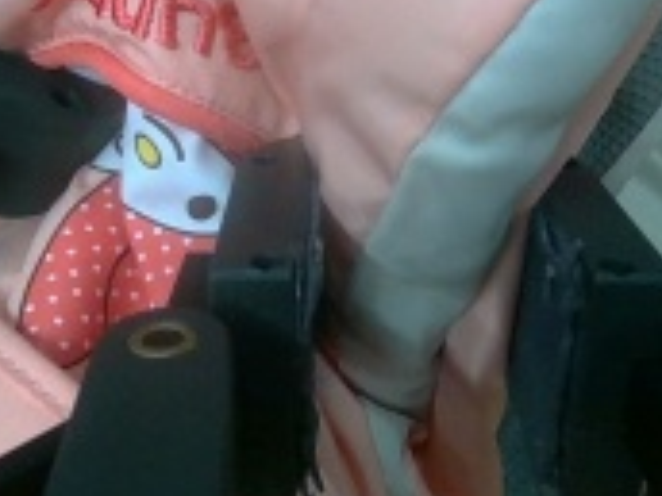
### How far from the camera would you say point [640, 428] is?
7.9 centimeters

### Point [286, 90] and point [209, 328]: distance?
3.1 centimeters

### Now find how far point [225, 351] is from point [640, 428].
4.0 centimeters

